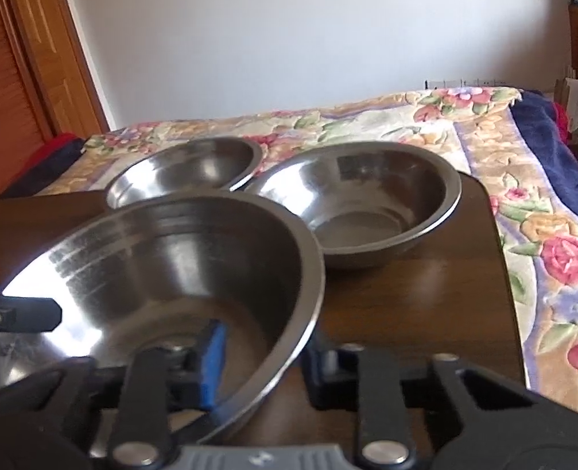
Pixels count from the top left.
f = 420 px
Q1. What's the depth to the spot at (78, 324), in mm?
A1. It's 187mm away.

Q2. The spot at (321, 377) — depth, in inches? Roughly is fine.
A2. 4in.

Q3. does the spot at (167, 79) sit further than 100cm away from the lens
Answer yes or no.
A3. yes

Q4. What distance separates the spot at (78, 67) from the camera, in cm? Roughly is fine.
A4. The spot at (78, 67) sits about 207cm away.

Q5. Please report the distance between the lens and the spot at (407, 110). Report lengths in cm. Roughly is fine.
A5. Roughly 116cm.

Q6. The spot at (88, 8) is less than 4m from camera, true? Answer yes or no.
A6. yes

